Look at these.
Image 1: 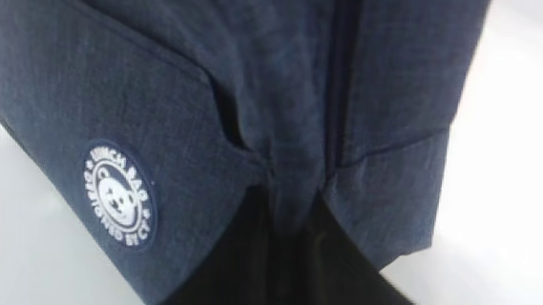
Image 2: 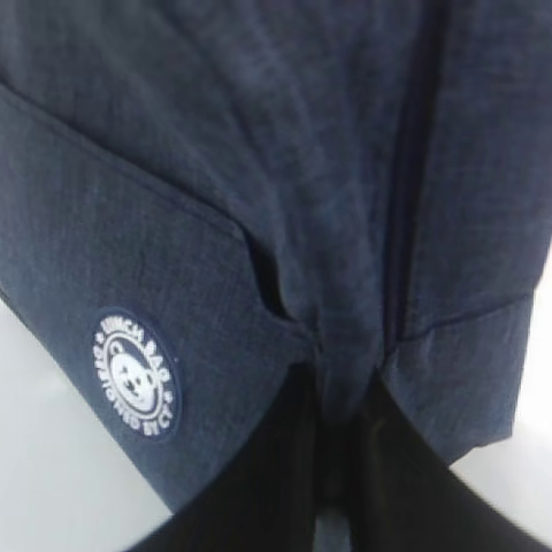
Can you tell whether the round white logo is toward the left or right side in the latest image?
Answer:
left
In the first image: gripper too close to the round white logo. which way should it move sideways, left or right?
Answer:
right
